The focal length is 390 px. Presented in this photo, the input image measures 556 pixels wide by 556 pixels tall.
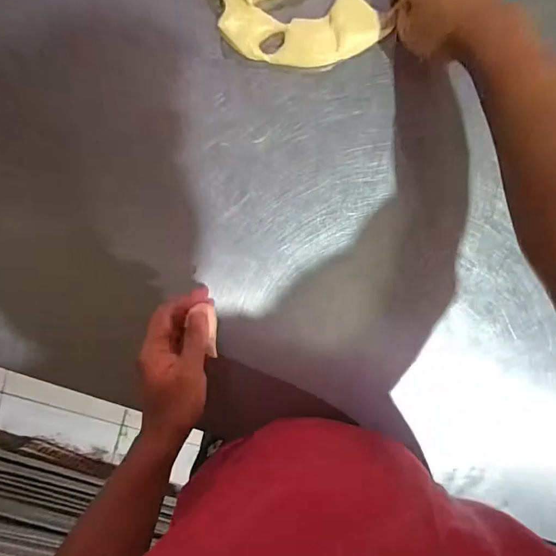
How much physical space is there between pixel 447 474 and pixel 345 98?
452mm

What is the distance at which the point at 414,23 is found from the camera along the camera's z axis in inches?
14.48

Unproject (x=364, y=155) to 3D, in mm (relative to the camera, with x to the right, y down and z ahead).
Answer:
(97, -132, 437)

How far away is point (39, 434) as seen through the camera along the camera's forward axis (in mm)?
1363

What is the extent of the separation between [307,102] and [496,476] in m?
0.488

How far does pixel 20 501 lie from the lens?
112.0cm

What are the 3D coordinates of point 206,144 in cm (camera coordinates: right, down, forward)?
(-7.4, -13.9, 43.7)

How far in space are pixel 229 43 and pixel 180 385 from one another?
34.2cm

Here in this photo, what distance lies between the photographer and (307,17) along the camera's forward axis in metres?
0.432

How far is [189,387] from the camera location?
0.349 meters

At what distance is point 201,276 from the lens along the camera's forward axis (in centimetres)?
43.6

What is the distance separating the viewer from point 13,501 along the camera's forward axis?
1110 millimetres

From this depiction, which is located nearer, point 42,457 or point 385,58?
point 385,58

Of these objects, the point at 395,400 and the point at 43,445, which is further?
the point at 43,445

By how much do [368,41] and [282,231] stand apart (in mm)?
211

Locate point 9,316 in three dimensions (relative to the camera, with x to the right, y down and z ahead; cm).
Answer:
(-28.8, 4.4, 44.3)

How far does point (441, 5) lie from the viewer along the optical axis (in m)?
0.333

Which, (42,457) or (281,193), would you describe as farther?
(42,457)

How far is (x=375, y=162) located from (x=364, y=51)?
0.108 metres

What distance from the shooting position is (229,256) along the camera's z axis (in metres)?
0.442

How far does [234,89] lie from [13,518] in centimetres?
127.5
